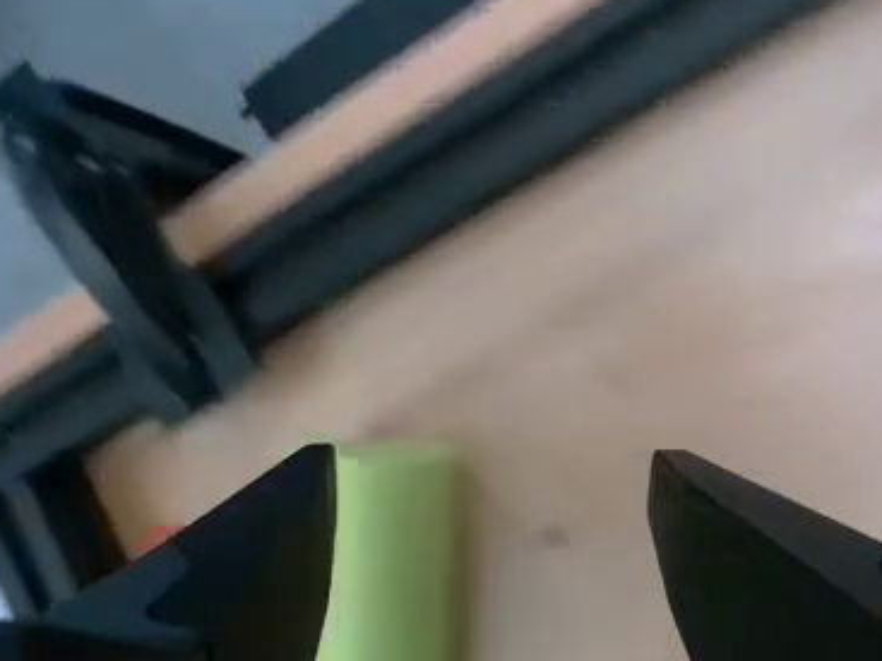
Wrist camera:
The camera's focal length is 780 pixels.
Which way — right or left — should the gripper move to back off from the light green block at (385, 597)?
Answer: Right
Would the fingertips undershoot the black frame rail at (421, 198) if the gripper advanced 10 centimetres?
Answer: No
In the camera image, is the light green block at (385, 597) up or down from the black frame rail at (421, 198)?
Answer: Down
